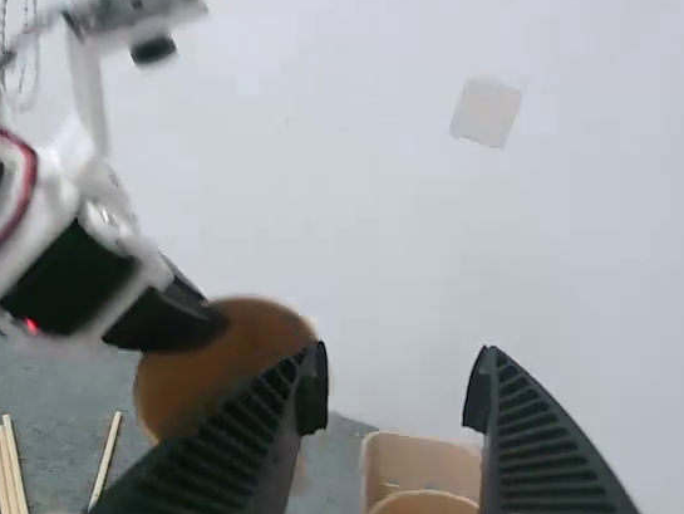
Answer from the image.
<question>Is the spot at pixel <510, 422> nearer than 20cm to the camera or not?
A) Yes
B) No</question>
<answer>A)</answer>
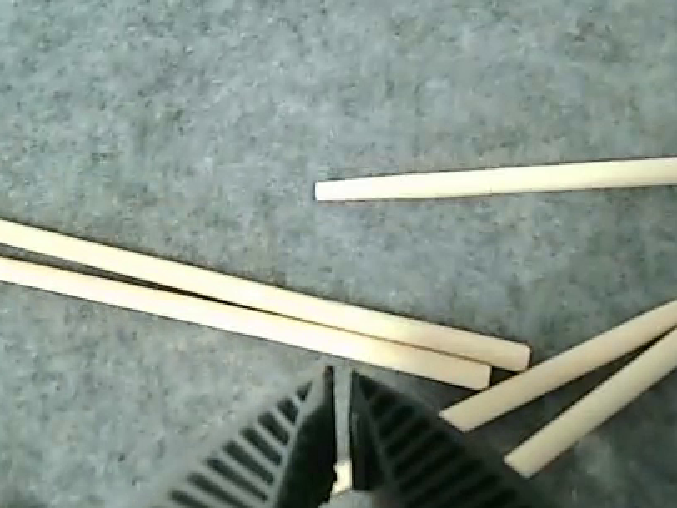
<question>Is the spot at pixel <374, 403> nearer than 27cm to the camera or not?
A) No
B) Yes</question>
<answer>B)</answer>
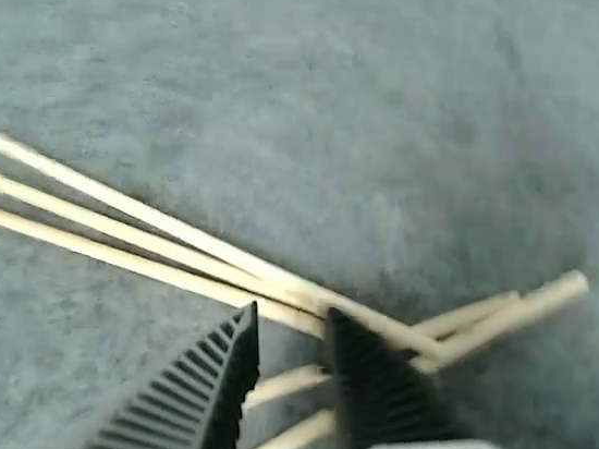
<question>Is the spot at pixel <54, 261> nearer than 23cm to the camera or not?
A) No
B) Yes</question>
<answer>B)</answer>
